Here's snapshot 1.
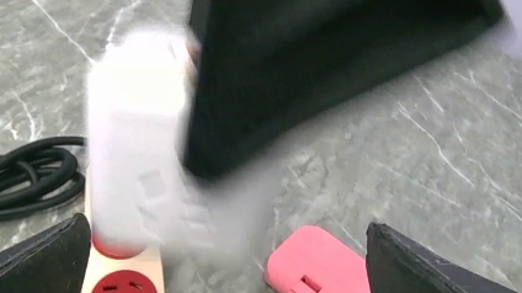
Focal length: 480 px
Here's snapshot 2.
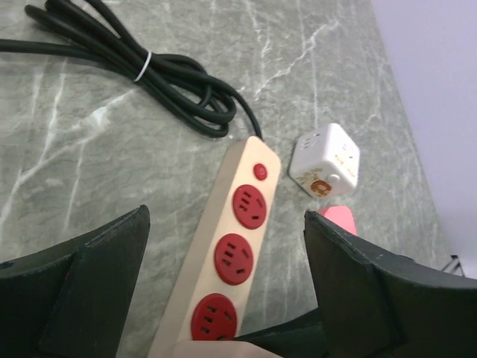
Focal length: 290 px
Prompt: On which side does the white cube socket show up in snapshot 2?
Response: right

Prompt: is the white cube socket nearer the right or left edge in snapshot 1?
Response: left

